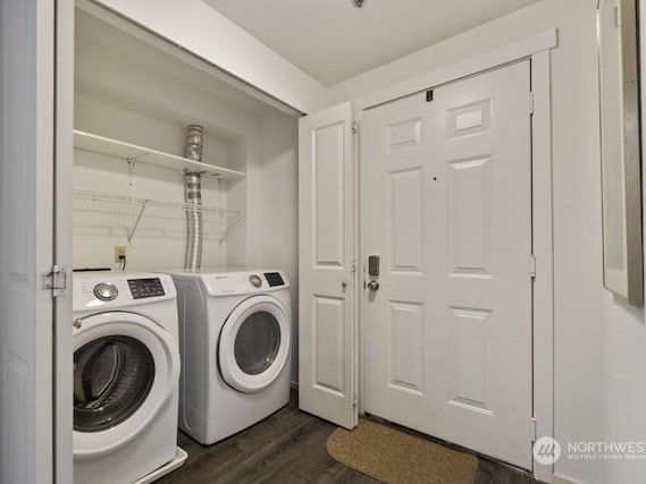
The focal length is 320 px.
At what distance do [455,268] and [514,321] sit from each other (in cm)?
38

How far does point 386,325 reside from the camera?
206cm

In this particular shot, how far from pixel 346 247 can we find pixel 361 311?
1.50ft

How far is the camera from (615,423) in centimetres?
105

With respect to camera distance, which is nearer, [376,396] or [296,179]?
[376,396]

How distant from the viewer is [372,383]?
6.95 ft

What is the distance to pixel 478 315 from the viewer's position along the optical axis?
177 cm

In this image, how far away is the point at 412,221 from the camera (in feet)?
6.47

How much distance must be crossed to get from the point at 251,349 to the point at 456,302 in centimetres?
131

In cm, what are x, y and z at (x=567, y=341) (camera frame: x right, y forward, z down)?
(113, 155, 47)

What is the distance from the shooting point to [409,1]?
1636 millimetres

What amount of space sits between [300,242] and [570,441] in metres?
1.76

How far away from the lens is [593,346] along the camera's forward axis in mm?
1488

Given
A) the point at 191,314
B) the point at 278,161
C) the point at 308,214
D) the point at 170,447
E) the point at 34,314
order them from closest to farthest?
the point at 34,314, the point at 170,447, the point at 191,314, the point at 308,214, the point at 278,161

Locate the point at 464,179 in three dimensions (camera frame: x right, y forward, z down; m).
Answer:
(0.78, 1.80, -0.34)

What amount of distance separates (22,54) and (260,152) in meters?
2.01

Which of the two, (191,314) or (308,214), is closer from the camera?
(191,314)

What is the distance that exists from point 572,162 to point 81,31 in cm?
254

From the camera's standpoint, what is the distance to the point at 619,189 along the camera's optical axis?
919mm

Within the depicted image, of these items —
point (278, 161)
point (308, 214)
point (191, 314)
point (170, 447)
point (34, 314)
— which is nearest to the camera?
point (34, 314)

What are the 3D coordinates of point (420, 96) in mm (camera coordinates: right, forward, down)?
(582, 1953, -872)

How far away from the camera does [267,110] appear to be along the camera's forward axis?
272cm
